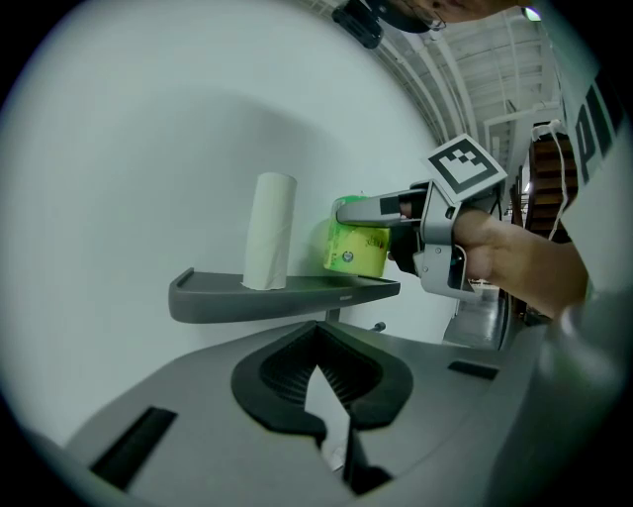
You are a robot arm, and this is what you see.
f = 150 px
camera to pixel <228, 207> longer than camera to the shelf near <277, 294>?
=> yes
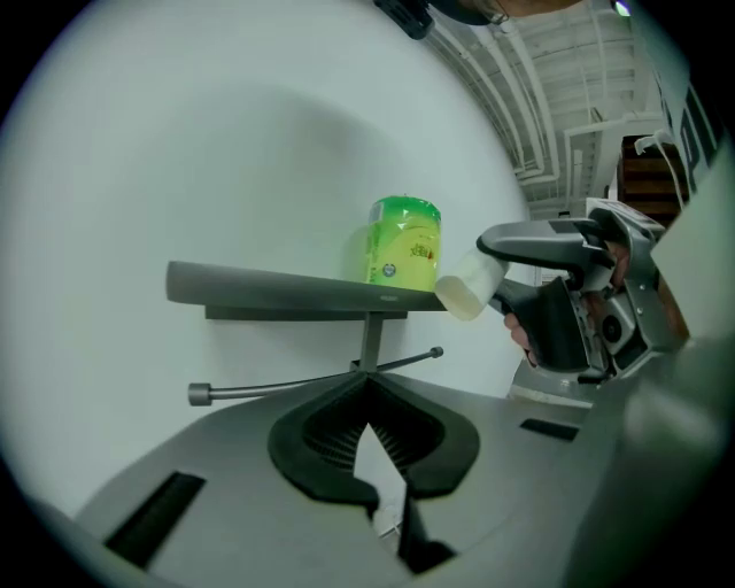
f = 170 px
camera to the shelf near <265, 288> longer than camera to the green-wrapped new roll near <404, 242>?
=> no
